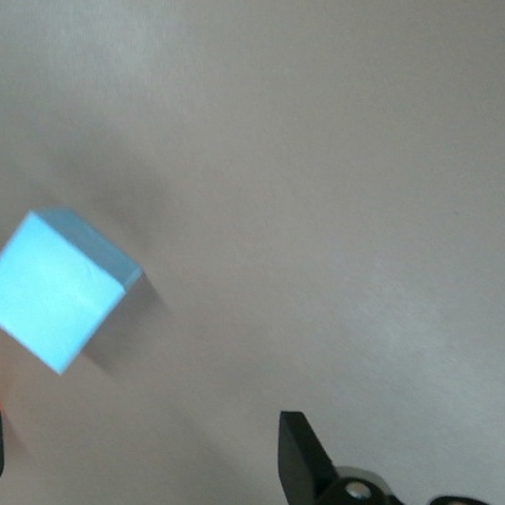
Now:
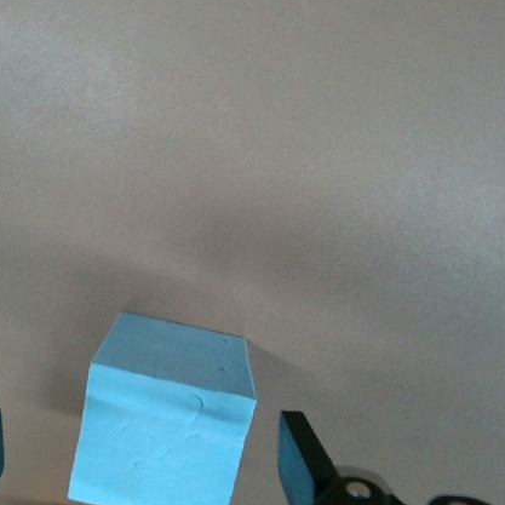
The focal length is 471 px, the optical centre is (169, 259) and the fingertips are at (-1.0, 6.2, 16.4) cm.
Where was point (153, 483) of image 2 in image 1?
[31, 316]
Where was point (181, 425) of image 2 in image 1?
[69, 284]
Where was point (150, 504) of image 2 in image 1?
[22, 330]
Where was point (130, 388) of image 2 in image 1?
[49, 244]
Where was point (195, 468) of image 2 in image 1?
[65, 319]
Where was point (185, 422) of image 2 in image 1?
[73, 283]
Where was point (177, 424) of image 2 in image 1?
[67, 283]
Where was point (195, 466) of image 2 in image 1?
[65, 318]
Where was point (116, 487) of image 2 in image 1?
[4, 306]
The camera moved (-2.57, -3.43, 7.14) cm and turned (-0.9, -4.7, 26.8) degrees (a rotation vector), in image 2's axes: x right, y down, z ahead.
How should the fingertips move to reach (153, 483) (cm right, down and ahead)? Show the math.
In image 1: (31, 316)
Lens distortion: small
Without the rotation = (31, 316) rotated by (0.9, 4.7, -26.8) degrees = (109, 354)
Disparity in y = 354 - 483 = -129 px
Pixels from centre = 354 - 259 = 95 px
Depth = (focal length * move down - pixels from centre * move ahead) / disparity = (471 * (-3.43) - 95 * 7.14) / (-129) = (-1615.53 - 678.3) / (-129) = -2293.83 / (-129) = 17.8 cm
Right of the camera = (x - centre x) * depth / focal length = (153 - 169) * 17.8 / 471 = -0.6 cm
Down from the camera = (y - centre y) * depth / focal length = (483 - 259) * 17.8 / 471 = 8.5 cm
Offset = (right, down, depth) - fingertips = (-0.6, 8.5, 17.8) - (-1.0, 6.2, 16.4) = (0.4, 2.3, 1.4) cm
Between the fingers? no
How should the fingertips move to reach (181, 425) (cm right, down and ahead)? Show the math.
In image 1: (69, 284)
Lens distortion: small
Without the rotation = (69, 284) rotated by (0.9, 4.7, -26.8) degrees = (127, 310)
Disparity in y = 310 - 425 = -115 px
Pixels from centre = 310 - 259 = 51 px
Depth = (focal length * move down - pixels from centre * move ahead) / disparity = (471 * (-3.43) - 51 * 7.14) / (-115) = (-1615.53 - 364.14) / (-115) = -1979.67 / (-115) = 17.2 cm
Right of the camera = (x - centre x) * depth / focal length = (181 - 169) * 17.2 / 471 = 0.4 cm
Down from the camera = (y - centre y) * depth / focal length = (425 - 259) * 17.2 / 471 = 6.1 cm
Offset = (right, down, depth) - fingertips = (0.4, 6.1, 17.2) - (-1.0, 6.2, 16.4) = (1.4, -0.1, 0.8) cm
Between the fingers? maybe
